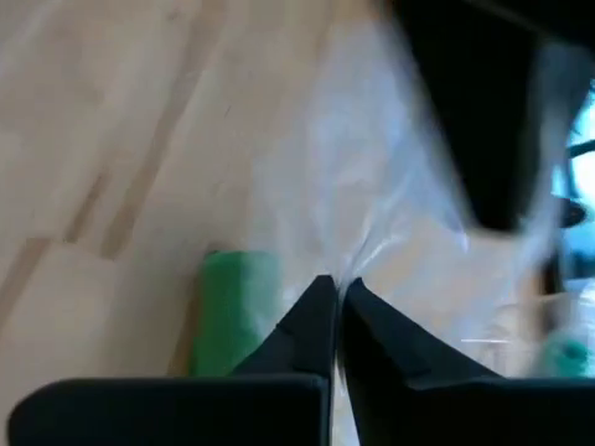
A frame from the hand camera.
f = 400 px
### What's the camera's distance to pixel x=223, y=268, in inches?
8.7 in

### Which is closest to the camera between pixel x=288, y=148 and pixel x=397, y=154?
pixel x=288, y=148

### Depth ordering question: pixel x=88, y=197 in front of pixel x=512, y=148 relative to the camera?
no

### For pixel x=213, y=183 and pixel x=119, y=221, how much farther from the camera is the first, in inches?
1.5 in

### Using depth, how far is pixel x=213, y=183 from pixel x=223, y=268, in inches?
2.5 in

